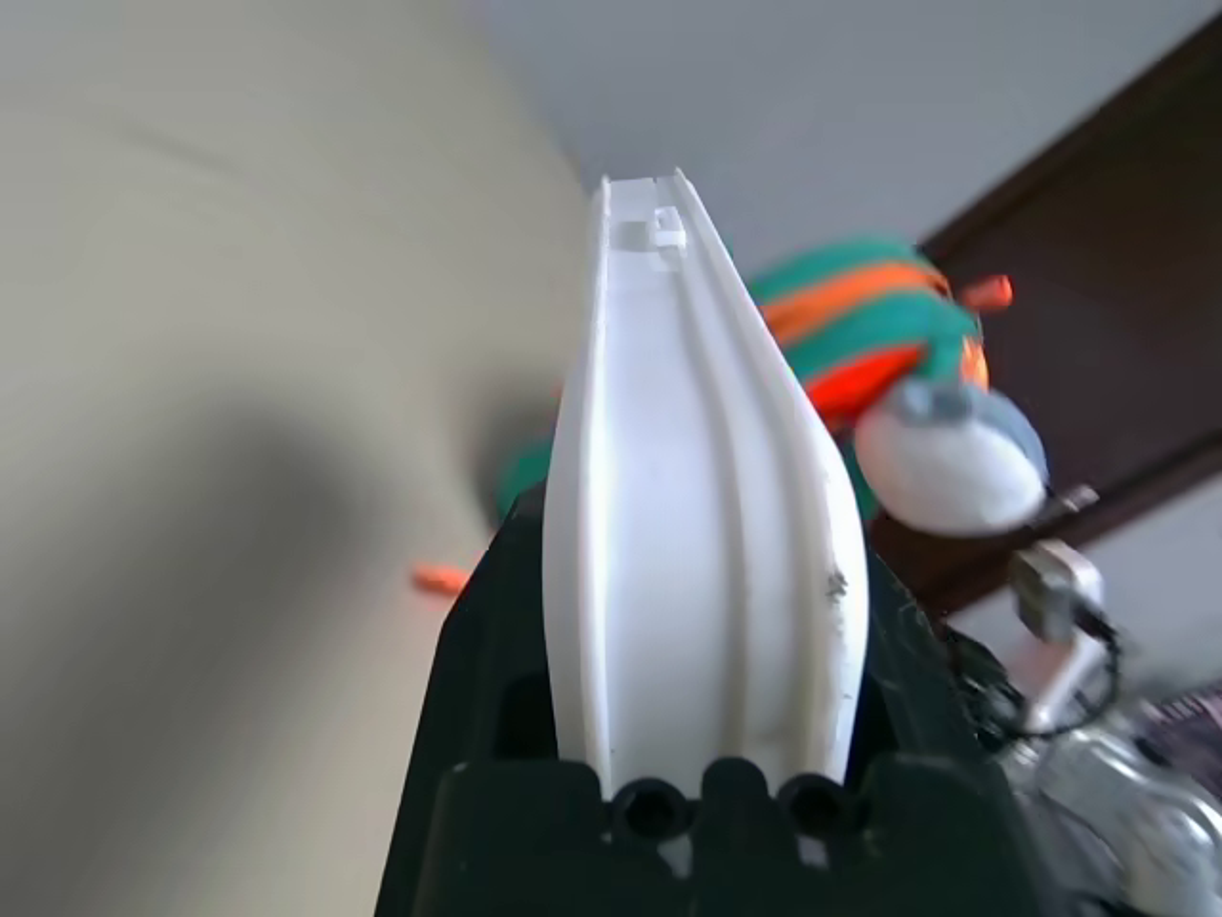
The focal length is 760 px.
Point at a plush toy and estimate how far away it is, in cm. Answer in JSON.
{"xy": [884, 352], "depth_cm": 34.1}
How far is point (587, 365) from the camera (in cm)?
9.8
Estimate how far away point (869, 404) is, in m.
0.349
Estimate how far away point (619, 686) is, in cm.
7.5
